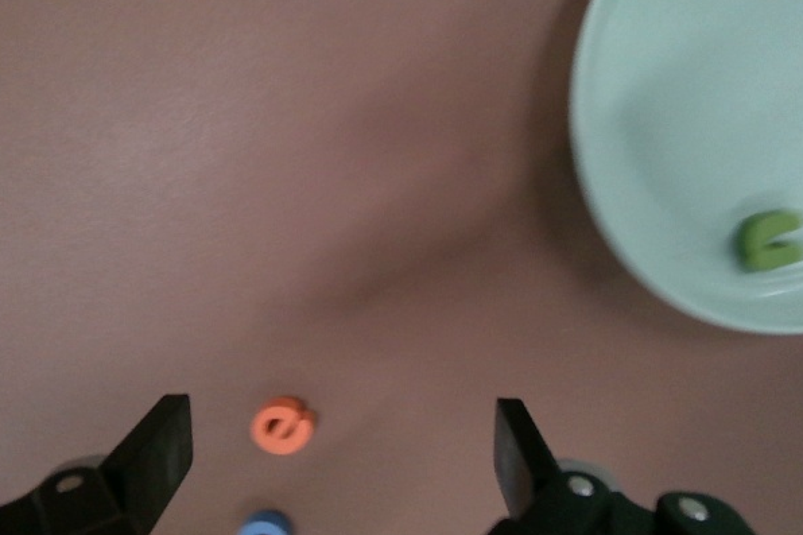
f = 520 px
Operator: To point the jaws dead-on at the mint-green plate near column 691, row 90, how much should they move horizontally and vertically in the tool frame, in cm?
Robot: 13.9 right, 10.7 up
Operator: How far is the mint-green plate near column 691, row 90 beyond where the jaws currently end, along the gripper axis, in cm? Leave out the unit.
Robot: 6.1
